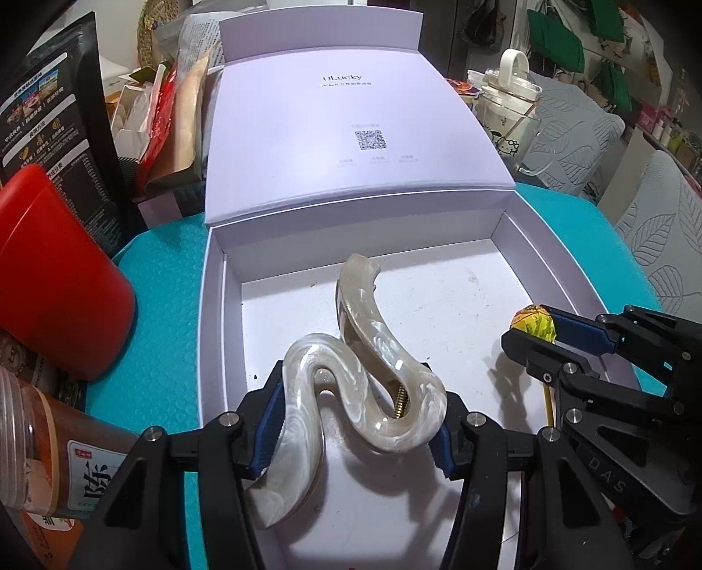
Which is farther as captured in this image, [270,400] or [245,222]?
[245,222]

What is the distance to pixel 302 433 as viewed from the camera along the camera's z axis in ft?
0.26

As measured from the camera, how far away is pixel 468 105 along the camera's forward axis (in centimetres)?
25.1

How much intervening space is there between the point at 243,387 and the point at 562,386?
15.7cm

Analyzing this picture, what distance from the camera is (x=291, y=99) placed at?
0.17 metres

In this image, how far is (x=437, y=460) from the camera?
7.6 cm

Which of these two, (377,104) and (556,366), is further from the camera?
(377,104)

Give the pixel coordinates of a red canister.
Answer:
(57, 272)

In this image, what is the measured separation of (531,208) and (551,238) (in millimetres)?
29

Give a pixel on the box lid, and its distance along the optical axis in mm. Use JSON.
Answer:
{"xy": [351, 110], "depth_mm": 167}

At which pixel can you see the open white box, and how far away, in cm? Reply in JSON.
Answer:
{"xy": [211, 307], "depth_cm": 12.0}

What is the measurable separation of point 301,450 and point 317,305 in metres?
0.11

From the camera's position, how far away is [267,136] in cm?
15.5

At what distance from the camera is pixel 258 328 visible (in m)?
0.16

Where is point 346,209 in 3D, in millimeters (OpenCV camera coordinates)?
(-2, -52, 156)

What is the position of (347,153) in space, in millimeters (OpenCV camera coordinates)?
(-1, -92, 156)

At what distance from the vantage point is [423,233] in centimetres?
18.8

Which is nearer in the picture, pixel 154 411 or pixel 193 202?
pixel 154 411

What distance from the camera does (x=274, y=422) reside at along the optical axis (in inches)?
3.25

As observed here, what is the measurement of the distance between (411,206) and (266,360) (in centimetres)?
13.2
